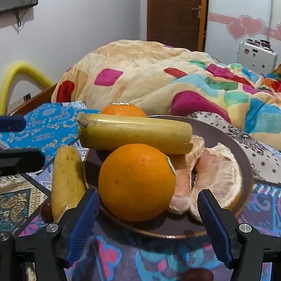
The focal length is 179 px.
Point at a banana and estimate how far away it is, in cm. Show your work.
Position in the image: (135, 133)
Edge pixels: (79, 130), (191, 138)
Apparent span = sqrt((191 - 79)^2 + (138 - 130)^2) = 112 px
Actual span ≈ 10.1 cm
Depth = focal length * actual span / apparent span = 179 * 10.1 / 112 = 16.1 cm
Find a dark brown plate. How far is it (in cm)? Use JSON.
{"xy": [170, 231], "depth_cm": 13.1}
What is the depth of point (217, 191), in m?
0.149
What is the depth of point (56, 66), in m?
1.272
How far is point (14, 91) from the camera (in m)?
0.971
